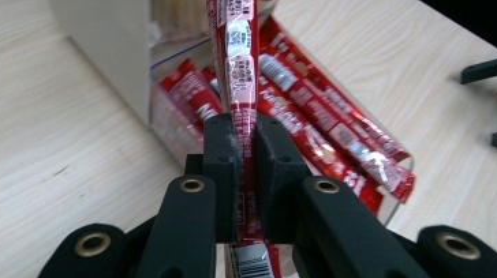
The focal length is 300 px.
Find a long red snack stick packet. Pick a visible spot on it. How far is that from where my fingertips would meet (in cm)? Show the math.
Where the fingertips would meet: at (239, 138), depth ≈ 11.4 cm
Long red snack stick packet: at (275, 38), depth ≈ 23.9 cm
Ahead = object depth − fingertip depth = 23.9 − 11.4 = 12.5 cm
Right of the fingertips ≈ 3.9 cm
Down from the fingertips ≈ -7.2 cm
Total distance = √(ahead² + right² + down²) = √(12.5² + 3.9² + (-7.2)²) = 14.9 cm
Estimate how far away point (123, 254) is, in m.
0.056
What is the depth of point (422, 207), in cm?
26.1
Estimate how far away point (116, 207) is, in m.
0.214
